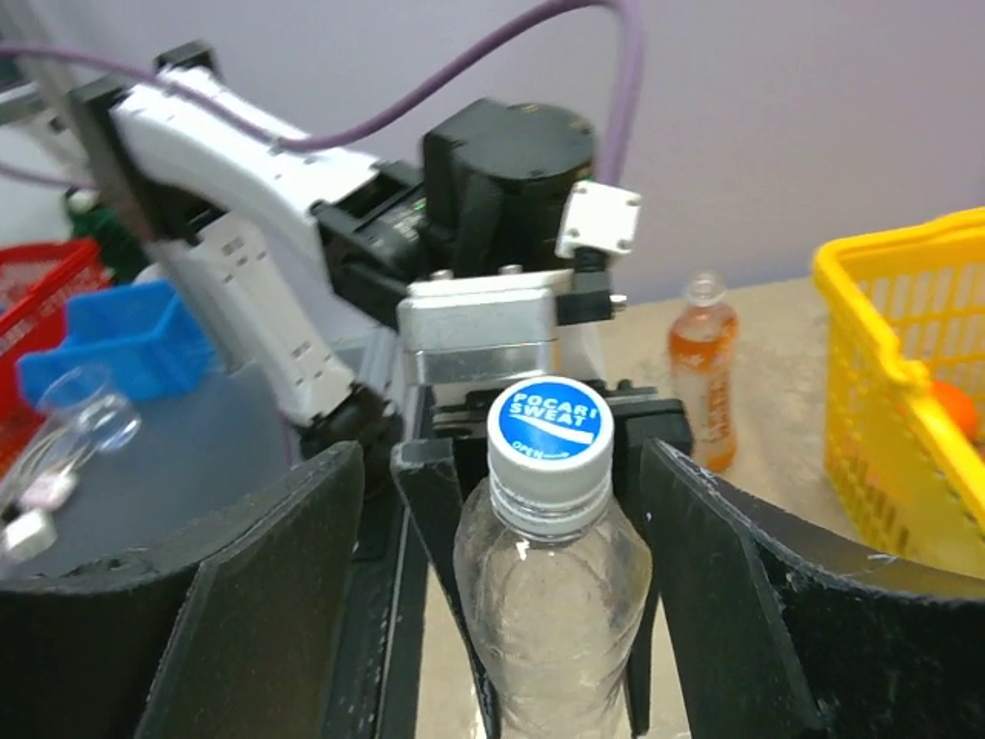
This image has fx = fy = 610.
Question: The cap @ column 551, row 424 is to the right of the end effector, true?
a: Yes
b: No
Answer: a: Yes

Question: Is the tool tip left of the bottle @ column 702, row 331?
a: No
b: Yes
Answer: b: Yes

